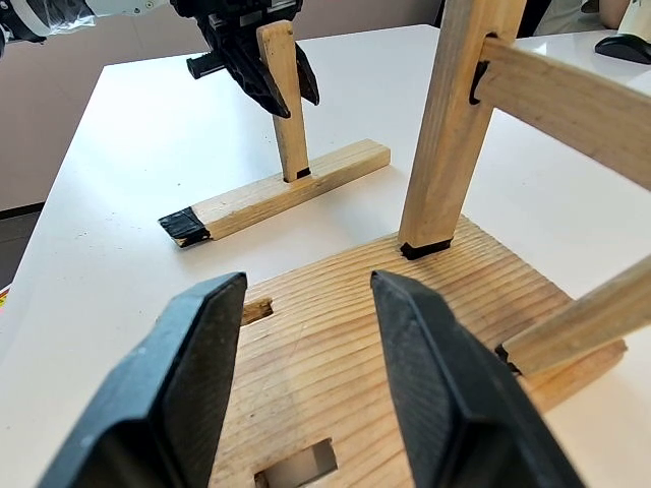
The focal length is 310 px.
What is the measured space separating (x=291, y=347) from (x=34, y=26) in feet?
1.073

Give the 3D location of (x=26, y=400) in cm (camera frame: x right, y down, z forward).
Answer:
(-17.0, 8.1, 17.5)

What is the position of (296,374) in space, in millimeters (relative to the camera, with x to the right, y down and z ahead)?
(-12, 57, 155)

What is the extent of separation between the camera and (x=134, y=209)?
29.4cm

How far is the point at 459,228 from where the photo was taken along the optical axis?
0.223 m

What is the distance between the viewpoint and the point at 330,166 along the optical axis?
300 millimetres

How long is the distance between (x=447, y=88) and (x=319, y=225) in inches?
5.54

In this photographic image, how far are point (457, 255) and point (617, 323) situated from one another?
101mm

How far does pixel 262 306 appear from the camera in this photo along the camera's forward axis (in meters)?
0.191

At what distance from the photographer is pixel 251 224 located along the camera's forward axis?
26.9 cm

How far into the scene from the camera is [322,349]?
16.4 cm

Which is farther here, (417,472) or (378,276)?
(378,276)

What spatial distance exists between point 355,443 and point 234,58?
0.266m

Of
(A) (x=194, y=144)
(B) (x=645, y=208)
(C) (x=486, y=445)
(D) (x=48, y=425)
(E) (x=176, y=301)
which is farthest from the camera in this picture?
(A) (x=194, y=144)

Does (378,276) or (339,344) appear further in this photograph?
(339,344)

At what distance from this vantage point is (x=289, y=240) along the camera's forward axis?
0.832 feet

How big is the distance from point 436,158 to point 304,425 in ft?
0.496

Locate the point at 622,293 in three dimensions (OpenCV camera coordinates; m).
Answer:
(0.103, 0.011, 0.105)

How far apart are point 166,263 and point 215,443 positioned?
7.77 inches

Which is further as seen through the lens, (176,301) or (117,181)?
(117,181)

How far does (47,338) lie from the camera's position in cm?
20.3

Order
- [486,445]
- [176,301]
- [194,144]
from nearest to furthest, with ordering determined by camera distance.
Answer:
[486,445], [176,301], [194,144]

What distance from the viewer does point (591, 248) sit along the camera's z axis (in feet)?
0.738
